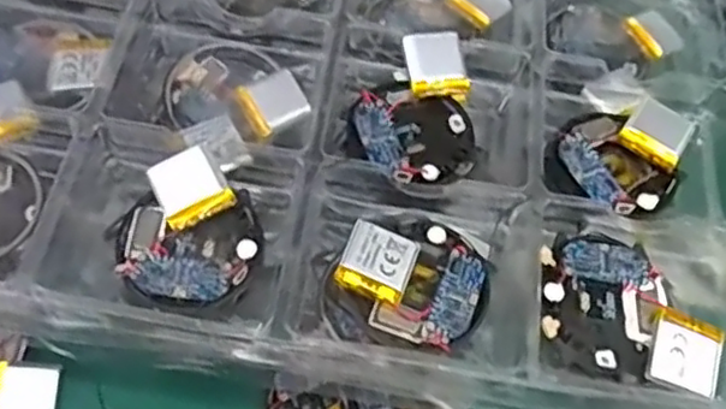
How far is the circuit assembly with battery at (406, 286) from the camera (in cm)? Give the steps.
Edge pixels: (323, 288), (489, 287)
Physical size ≈ 5.1 cm
Size in the image = √((489 − 323)² + (288 − 287)²) = 166 px
Focal length ≈ 750 px
Distance from the camera = focal length × physical size ÷ size in the image = 750 × 5.1 ÷ 166 = 23.0 cm
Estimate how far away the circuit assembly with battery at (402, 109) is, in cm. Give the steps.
Edge pixels: (409, 34), (409, 183)
Physical size ≈ 5.1 cm
Size in the image = 183 − 34 = 149 px
Distance from the camera = focal length × physical size ÷ size in the image = 750 × 5.1 ÷ 149 = 25.7 cm
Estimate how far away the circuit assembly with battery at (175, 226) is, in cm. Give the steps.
Edge pixels: (195, 145), (195, 307)
Physical size ≈ 4.9 cm
Size in the image = 307 − 145 = 162 px
Distance from the camera = focal length × physical size ÷ size in the image = 750 × 4.9 ÷ 162 = 22.7 cm
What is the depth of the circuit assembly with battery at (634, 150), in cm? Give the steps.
Edge pixels: (557, 138), (691, 138)
Physical size ≈ 4.6 cm
Size in the image = 691 − 557 = 134 px
Distance from the camera = focal length × physical size ÷ size in the image = 750 × 4.6 ÷ 134 = 25.7 cm
